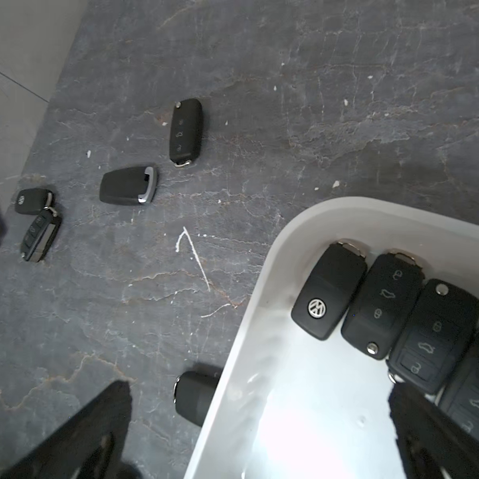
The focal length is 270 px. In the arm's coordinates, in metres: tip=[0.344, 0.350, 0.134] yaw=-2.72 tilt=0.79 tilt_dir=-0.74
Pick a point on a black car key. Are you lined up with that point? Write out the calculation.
Black car key: pixel (330, 286)
Where the gripper would land if lowered vertically: (324, 351)
Offset right in the image ≈ 0.009 m
Offset up in the image ≈ 0.043 m
Image right, in the arm's axes = (cos(yaw), sin(yaw)) = (cos(-2.72), sin(-2.72)) = (-0.912, -0.409)
Image up, in the arm's axes = (-sin(yaw), cos(yaw)) = (0.409, -0.912)
Move = offset right · image right + offset up · image up = 0.009 · (-0.912, -0.409) + 0.043 · (0.409, -0.912) = (0.009, -0.043) m
New position = tip + move = (0.344, 0.350) + (0.009, -0.043) = (0.353, 0.307) m
Length of the move = √(0.009² + (-0.043)²) = 0.044 m
Lined up (within 0.02 m)? 0.044 ≥ 0.02, so no
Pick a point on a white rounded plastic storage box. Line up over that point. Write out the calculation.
White rounded plastic storage box: pixel (298, 420)
Where the gripper would land if lowered vertically: (324, 351)
Offset right in the image ≈ -0.021 m
Offset up in the image ≈ -0.044 m
Image right, in the arm's axes = (cos(yaw), sin(yaw)) = (cos(-2.72), sin(-2.72)) = (-0.912, -0.409)
Image up, in the arm's axes = (-sin(yaw), cos(yaw)) = (0.409, -0.912)
Move = offset right · image right + offset up · image up = -0.021 · (-0.912, -0.409) + (-0.044) · (0.409, -0.912) = (0.001, 0.049) m
New position = tip + move = (0.344, 0.350) + (0.001, 0.049) = (0.345, 0.399) m
Length of the move = √(0.001² + 0.049²) = 0.049 m
Lined up before moving (within 0.02 m)? 0.049 ≥ 0.02, so no
